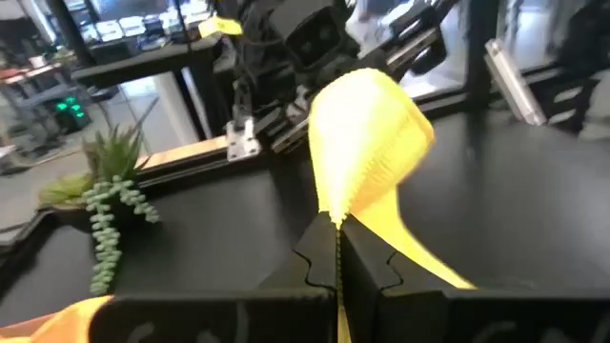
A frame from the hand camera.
In this image, the depth of the surface at 187,160 is roughly 52 cm.
The range from the camera to the surface at 103,277 is 33 cm.
The surface at 369,327 sits 7 cm from the camera.
Looking through the camera, the surface at 128,136 is about 41 cm away.
Measured from the camera, the surface at 166,281 is 32 cm away.
The segment joining the surface at 122,224 and the surface at 166,281 has a length of 13 cm.
Between the surface at 543,107 and the surface at 122,224, the object deeper in the scene is the surface at 543,107.
